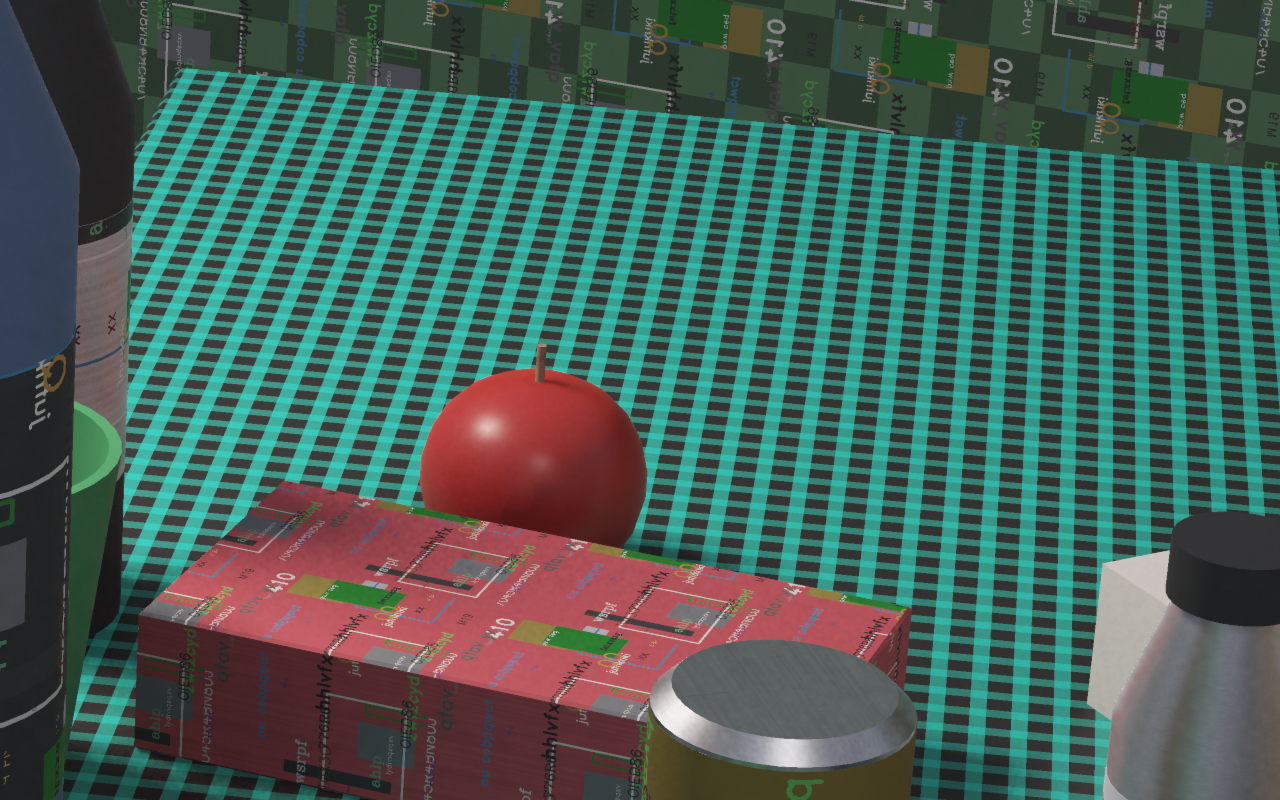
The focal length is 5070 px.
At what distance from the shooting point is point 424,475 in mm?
1345

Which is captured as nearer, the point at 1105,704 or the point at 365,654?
the point at 365,654

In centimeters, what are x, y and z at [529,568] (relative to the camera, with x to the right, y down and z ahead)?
(-2.8, 4.2, 127.6)

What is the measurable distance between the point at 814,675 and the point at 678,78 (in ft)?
8.370

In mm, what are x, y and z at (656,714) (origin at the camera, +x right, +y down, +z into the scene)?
(3, 62, 992)

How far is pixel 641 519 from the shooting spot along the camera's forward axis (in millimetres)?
1403

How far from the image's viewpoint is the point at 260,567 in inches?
49.84

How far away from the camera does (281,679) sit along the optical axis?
48.44 inches

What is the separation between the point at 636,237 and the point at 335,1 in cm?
202.6

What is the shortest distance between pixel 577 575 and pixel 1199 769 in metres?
0.252

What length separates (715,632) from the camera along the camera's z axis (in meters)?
1.249

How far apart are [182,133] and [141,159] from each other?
30mm

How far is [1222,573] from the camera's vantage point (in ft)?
3.461

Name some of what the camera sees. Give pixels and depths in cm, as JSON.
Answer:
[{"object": "box", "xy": [447, 650], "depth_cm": 122.9}]

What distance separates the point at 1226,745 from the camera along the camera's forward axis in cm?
106.2

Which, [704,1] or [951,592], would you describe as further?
[704,1]

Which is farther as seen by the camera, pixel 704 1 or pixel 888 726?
pixel 704 1

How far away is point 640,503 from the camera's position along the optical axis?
4.419 feet
